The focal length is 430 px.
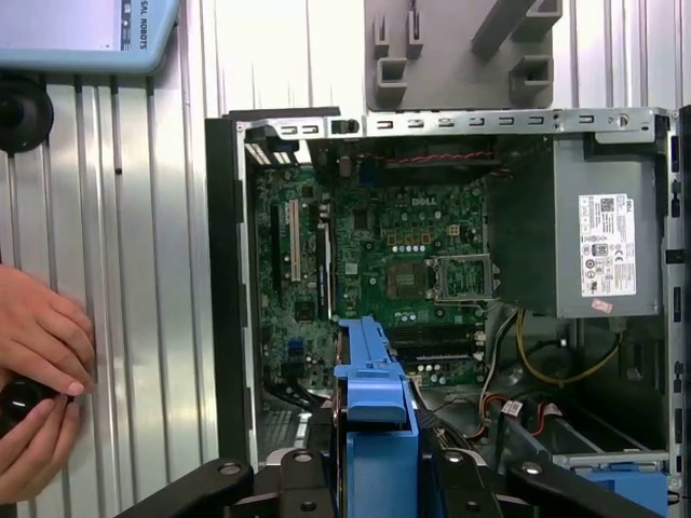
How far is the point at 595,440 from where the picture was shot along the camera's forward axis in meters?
0.360

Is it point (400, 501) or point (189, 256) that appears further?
point (189, 256)

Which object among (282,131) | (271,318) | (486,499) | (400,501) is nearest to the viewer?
(486,499)

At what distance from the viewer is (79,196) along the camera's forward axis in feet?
1.570

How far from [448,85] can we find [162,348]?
1.433 ft

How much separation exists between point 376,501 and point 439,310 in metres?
0.353

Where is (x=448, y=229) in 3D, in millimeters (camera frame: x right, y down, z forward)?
(112, -38, 457)

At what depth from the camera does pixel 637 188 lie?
12.74 inches

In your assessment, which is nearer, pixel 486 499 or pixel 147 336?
pixel 486 499

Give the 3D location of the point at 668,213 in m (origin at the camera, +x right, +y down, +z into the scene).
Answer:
(0.241, -0.039, 0.314)

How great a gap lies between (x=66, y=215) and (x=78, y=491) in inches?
12.49

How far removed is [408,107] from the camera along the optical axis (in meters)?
0.473

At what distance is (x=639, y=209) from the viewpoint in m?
0.324

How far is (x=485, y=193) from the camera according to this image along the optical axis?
0.468 meters

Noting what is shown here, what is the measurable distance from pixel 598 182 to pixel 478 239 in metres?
0.153

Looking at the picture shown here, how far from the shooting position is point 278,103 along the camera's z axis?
1.563ft

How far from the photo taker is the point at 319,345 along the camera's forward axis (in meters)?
0.467

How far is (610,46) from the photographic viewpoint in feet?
1.565

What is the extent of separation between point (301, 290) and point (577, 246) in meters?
0.267

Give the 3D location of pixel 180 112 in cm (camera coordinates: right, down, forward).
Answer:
(-18.3, -17.1, 47.7)

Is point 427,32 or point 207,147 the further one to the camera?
point 427,32

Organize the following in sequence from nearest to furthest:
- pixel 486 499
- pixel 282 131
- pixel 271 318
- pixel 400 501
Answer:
pixel 486 499, pixel 400 501, pixel 282 131, pixel 271 318

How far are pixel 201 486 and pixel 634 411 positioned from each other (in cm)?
39.1
